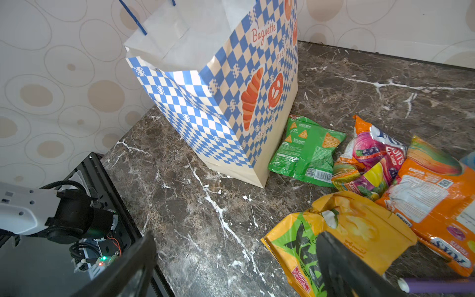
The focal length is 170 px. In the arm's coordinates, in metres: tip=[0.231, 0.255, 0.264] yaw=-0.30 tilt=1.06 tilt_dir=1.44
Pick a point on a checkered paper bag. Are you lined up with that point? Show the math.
Checkered paper bag: pixel (221, 90)
Going straight down, the gripper lands at: (275, 253)
Gap right in the picture ≈ -0.013 m
Gap up in the picture ≈ 0.125 m
Picture right, in the arm's axes = (cos(yaw), sin(yaw)) = (cos(-0.30), sin(-0.30)) = (0.955, -0.296)
Picture up, in the arm's axes = (-sin(yaw), cos(yaw)) = (0.296, 0.955)
Move = gap right * picture right + gap up * picture up = -0.013 * (0.955, -0.296) + 0.125 * (0.296, 0.955) = (0.025, 0.123) m
Goal = tip + move = (0.231, 0.255) + (0.025, 0.123) = (0.256, 0.378) m
Length of the move = sqrt(0.025^2 + 0.123^2) = 0.126 m
Lined up (within 0.02 m)? 0.126 >= 0.02, so no
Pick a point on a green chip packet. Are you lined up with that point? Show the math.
Green chip packet: pixel (302, 159)
Going straight down, the gripper lands at: (275, 253)
Gap right in the picture ≈ 0.072 m
Gap up in the picture ≈ 0.145 m
Picture right, in the arm's axes = (cos(yaw), sin(yaw)) = (cos(-0.30), sin(-0.30)) = (0.955, -0.296)
Picture up, in the arm's axes = (-sin(yaw), cos(yaw)) = (0.296, 0.955)
Move = gap right * picture right + gap up * picture up = 0.072 * (0.955, -0.296) + 0.145 * (0.296, 0.955) = (0.112, 0.117) m
Goal = tip + move = (0.231, 0.255) + (0.112, 0.117) = (0.343, 0.372) m
Length of the move = sqrt(0.112^2 + 0.117^2) = 0.162 m
Lined up (within 0.02 m)? 0.162 >= 0.02, so no
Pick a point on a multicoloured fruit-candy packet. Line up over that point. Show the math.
Multicoloured fruit-candy packet: pixel (429, 196)
Going straight down, the gripper lands at: (275, 253)
Gap right in the picture ≈ 0.234 m
Gap up in the picture ≈ 0.063 m
Picture right, in the arm's axes = (cos(yaw), sin(yaw)) = (cos(-0.30), sin(-0.30)) = (0.955, -0.296)
Picture up, in the arm's axes = (-sin(yaw), cos(yaw)) = (0.296, 0.955)
Move = gap right * picture right + gap up * picture up = 0.234 * (0.955, -0.296) + 0.063 * (0.296, 0.955) = (0.242, -0.009) m
Goal = tip + move = (0.231, 0.255) + (0.242, -0.009) = (0.473, 0.246) m
Length of the move = sqrt(0.242^2 + (-0.009)^2) = 0.242 m
Lined up before the move (within 0.02 m)? 0.242 >= 0.02, so no
